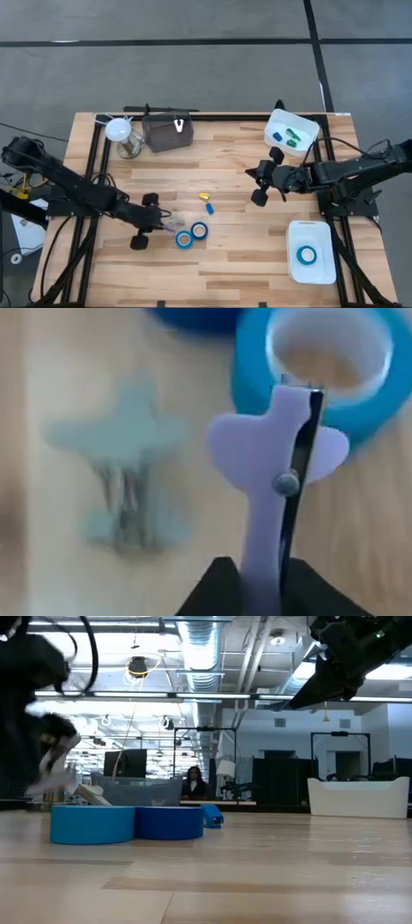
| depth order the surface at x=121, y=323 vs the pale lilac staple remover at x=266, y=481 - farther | The surface at x=121, y=323. |
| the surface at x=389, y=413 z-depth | 14.8cm. |
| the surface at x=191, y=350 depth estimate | 18.4cm. |
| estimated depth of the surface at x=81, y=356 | 18.1cm. |
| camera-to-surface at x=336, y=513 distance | 16.1cm. |
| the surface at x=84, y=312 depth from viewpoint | 18.8cm. |
